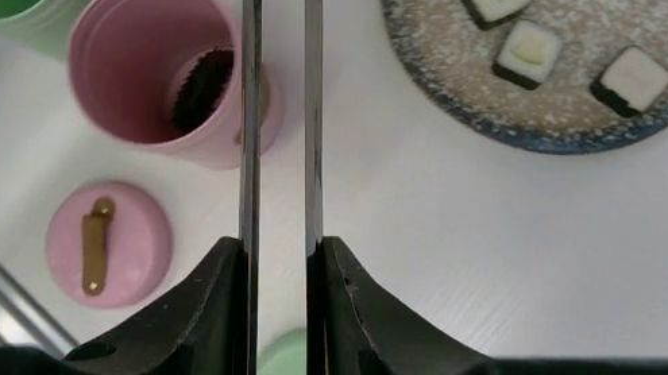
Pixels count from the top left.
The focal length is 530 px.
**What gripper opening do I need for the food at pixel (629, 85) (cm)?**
Approx. 4.0 centimeters

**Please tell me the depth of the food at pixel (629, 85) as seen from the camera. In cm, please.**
Approx. 37.8 centimeters

